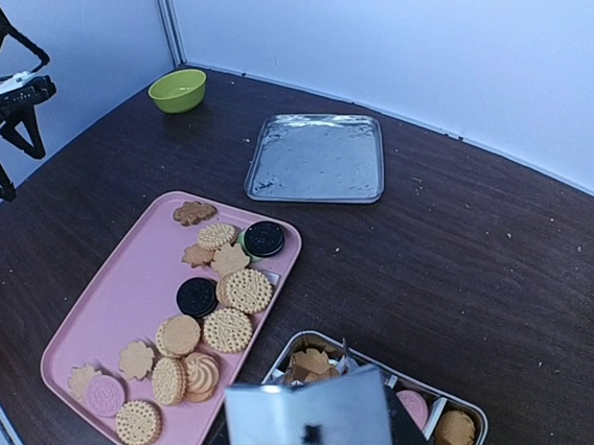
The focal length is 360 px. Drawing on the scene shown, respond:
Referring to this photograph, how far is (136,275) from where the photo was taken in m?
0.400

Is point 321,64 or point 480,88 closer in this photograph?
point 480,88

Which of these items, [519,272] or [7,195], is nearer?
[7,195]

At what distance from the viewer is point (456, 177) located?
0.471 metres

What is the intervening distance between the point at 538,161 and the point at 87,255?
70.2 cm

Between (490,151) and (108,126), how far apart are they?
712 mm

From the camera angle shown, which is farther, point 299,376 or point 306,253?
point 306,253

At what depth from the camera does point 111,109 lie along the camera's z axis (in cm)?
72.1

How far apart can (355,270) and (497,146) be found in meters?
0.348

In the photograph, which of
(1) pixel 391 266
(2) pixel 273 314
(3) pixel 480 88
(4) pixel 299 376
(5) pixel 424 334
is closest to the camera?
(4) pixel 299 376

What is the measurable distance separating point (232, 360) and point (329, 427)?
0.923 ft

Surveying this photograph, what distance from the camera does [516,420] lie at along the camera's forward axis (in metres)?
0.259

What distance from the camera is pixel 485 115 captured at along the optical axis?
497 millimetres

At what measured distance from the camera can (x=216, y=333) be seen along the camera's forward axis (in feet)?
1.080

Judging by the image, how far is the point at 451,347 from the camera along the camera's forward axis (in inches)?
12.57

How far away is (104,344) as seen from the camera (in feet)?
1.125

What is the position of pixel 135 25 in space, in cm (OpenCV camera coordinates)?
(-37.9, -44.9, 67.4)

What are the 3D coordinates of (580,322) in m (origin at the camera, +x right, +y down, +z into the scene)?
(0.329, 0.120, 0.309)

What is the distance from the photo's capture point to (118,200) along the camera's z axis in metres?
0.492

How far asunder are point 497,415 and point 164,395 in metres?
0.314

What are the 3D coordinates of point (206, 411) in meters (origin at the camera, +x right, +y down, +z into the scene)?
(-0.086, 0.177, 0.294)

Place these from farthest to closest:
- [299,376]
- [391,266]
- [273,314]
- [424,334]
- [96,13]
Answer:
[96,13], [391,266], [273,314], [424,334], [299,376]

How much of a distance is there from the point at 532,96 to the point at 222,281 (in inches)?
19.70
